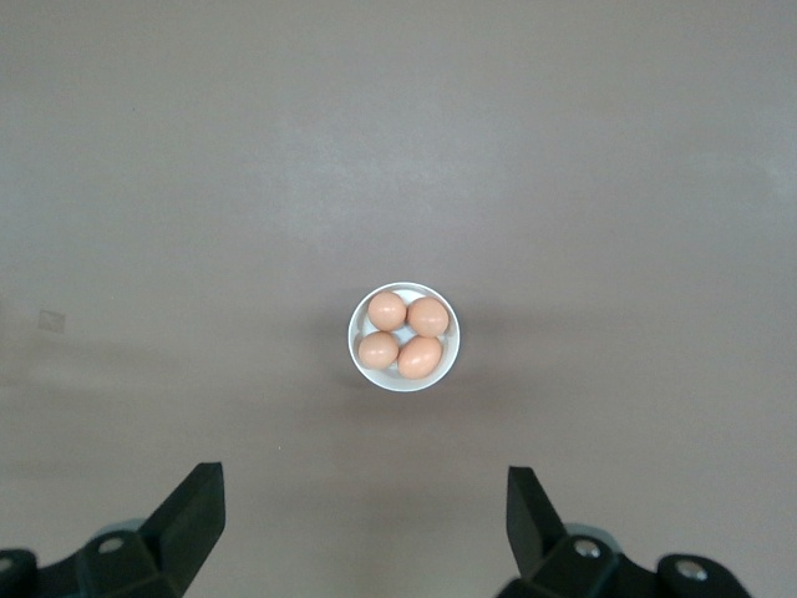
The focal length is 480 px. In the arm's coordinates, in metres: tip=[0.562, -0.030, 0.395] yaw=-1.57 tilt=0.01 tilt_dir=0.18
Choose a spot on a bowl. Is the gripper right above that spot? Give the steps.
Bowl: at (404, 338)
Going straight down, the gripper lands at: (389, 323)
Offset right in the picture ≈ 0.016 m
Offset up in the picture ≈ -0.022 m
Picture right, in the arm's axes = (cos(yaw), sin(yaw)) = (cos(-1.57), sin(-1.57)) = (0.001, -1.000)
Picture up, in the arm's axes = (-sin(yaw), cos(yaw)) = (1.000, 0.001)
Move = offset right * picture right + offset up * picture up = 0.016 * (0.001, -1.000) + (-0.022) * (1.000, 0.001) = (-0.022, -0.016) m
New position = tip + move = (0.562, -0.030) + (-0.022, -0.016) = (0.540, -0.046) m
Length of the move = sqrt((-0.022)^2 + (-0.016)^2) = 0.027 m
Lined up (within 0.02 m)? 0.027 >= 0.02, so no
